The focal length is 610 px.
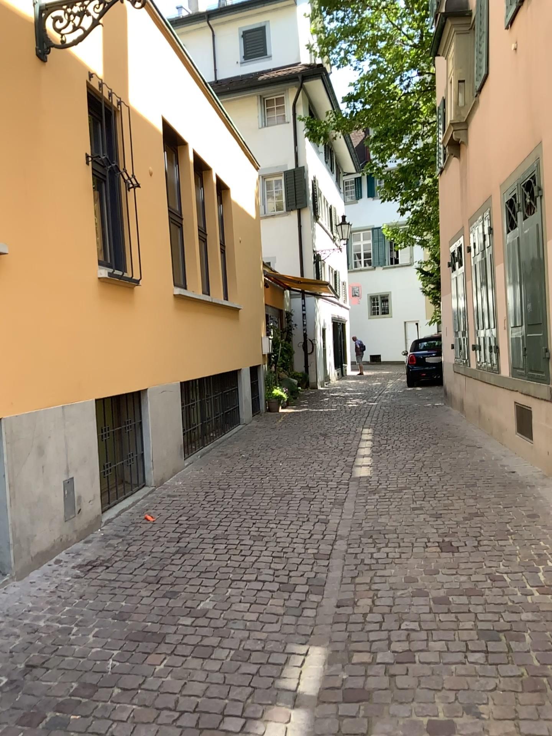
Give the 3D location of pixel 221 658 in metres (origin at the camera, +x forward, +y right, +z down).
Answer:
(2.85, -0.26, 1.36)

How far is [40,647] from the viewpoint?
3.00 metres

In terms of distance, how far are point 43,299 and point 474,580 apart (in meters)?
3.34

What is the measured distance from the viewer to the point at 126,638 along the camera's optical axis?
121 inches

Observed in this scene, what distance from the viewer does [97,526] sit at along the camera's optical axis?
4.83 metres

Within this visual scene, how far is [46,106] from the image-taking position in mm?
4473

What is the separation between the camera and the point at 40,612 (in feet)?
11.1

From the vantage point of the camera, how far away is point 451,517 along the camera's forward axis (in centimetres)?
470

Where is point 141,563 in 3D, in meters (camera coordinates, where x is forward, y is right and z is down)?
(4.07, -0.90, 1.31)

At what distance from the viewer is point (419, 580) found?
3.59 metres

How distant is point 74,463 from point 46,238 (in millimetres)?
1661

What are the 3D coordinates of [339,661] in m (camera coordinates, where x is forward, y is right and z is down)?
(2.79, 0.28, 1.35)

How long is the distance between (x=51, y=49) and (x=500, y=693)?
4906 millimetres

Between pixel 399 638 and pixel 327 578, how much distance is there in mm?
863

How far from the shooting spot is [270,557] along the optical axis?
4.13 meters

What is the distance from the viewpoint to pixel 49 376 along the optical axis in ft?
14.1
